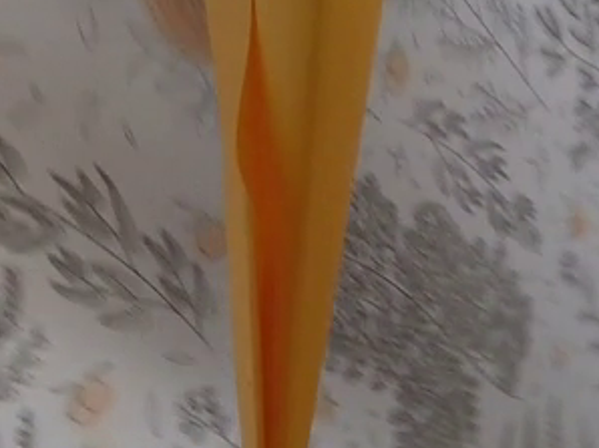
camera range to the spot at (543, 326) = 14.9 inches
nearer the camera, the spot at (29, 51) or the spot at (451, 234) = the spot at (29, 51)
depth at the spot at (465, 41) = 13.0 inches
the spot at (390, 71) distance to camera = 11.9 inches
